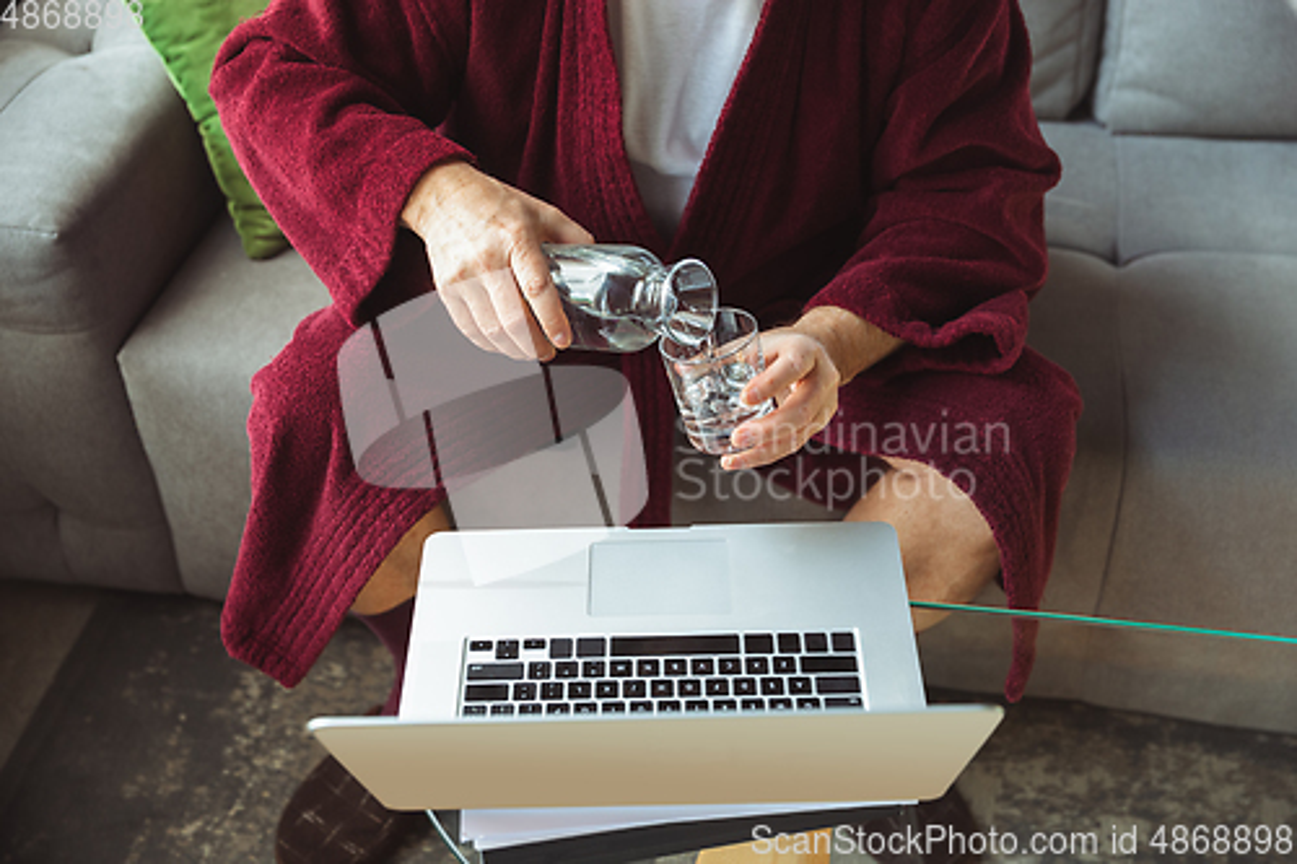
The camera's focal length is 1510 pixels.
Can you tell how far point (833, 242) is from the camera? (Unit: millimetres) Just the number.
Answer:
1305
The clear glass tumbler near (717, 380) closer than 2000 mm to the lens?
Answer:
Yep
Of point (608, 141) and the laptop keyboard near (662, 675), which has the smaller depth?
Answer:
laptop keyboard near (662, 675)
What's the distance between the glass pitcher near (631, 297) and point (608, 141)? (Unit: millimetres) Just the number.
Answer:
198
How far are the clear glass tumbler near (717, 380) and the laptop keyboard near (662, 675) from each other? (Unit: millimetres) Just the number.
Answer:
202
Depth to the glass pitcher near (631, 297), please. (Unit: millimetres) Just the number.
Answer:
1051
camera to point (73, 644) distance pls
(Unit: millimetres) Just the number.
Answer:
1519
